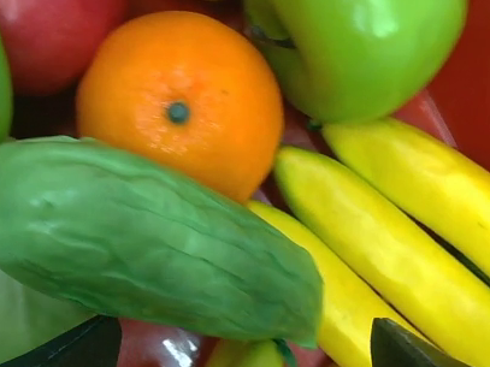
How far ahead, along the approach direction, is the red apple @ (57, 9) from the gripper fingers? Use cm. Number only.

7.1

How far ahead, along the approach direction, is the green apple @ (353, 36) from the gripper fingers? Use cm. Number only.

7.5

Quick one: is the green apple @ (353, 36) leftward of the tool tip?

no

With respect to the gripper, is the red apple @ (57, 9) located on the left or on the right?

left

